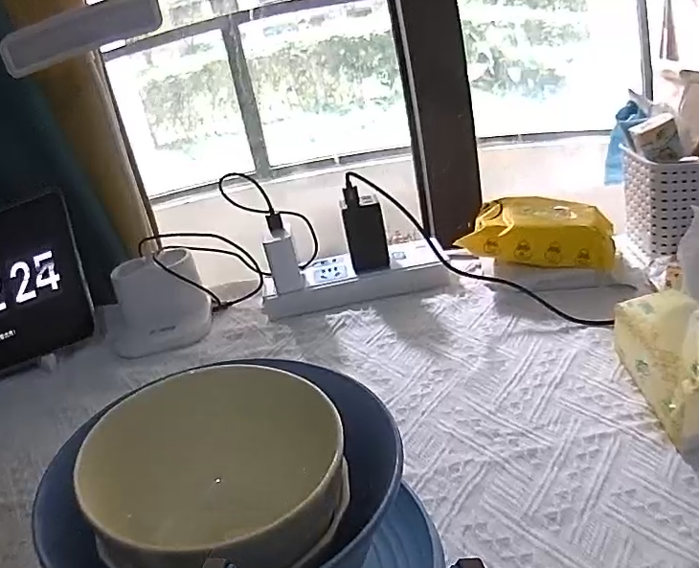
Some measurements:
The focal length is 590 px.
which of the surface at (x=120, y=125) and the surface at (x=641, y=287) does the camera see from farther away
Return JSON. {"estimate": "surface at (x=120, y=125)"}
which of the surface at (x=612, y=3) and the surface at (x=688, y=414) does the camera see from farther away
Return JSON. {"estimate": "surface at (x=612, y=3)"}
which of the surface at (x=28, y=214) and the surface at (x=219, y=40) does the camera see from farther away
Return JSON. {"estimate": "surface at (x=219, y=40)"}
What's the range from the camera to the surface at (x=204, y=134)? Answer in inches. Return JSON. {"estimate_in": 82.6}
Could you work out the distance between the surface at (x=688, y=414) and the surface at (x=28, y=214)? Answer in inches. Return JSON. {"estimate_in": 25.6}
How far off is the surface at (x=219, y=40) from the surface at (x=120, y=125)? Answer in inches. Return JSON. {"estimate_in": 60.5}
